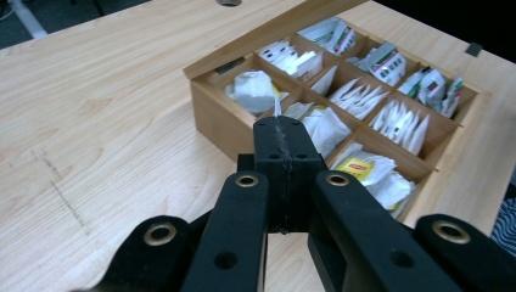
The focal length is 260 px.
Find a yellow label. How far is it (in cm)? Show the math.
Pixel: (357, 167)
Opposite edges: (346, 160), (370, 172)
Apparent size = √((370 - 346)² + (172 - 160)²) = 27 px
Actual size ≈ 2.3 cm
Distance = focal length · actual size / apparent size = 260 · 2.3 / 27 = 22.1 cm
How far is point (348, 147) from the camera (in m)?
0.24
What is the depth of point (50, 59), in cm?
35.6
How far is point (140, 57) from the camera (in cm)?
37.6
